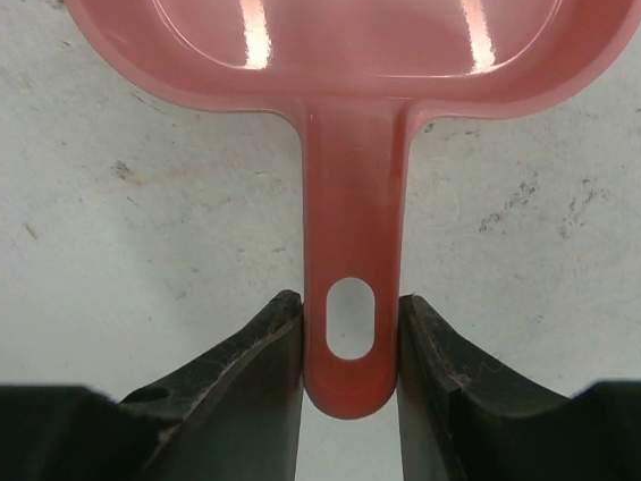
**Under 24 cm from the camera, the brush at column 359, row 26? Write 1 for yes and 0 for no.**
1

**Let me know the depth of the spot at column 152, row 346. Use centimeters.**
~21.9 cm

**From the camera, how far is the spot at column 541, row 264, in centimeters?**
~21.6 cm

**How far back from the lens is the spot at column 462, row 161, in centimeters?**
~18.7 cm

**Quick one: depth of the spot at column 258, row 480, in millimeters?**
~87 mm

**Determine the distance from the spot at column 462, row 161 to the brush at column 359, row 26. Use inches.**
~2.8 in

